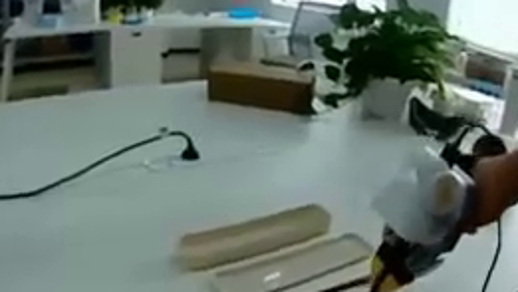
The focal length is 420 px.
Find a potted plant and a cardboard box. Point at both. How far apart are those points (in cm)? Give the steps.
Potted plant: pixel (391, 50), depth: about 115.6 cm
Cardboard box: pixel (245, 84), depth: about 122.5 cm
Gap in the image plane: about 44.8 cm
Depth gap = 122.5 - 115.6 = 6.9 cm
Total distance = sqrt(gap in the image plane^2 + depth gap^2) = sqrt(44.8^2 + 6.9^2) = 45.3 cm
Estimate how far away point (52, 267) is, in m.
0.507
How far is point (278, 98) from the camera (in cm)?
120.6
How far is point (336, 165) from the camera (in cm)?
85.4
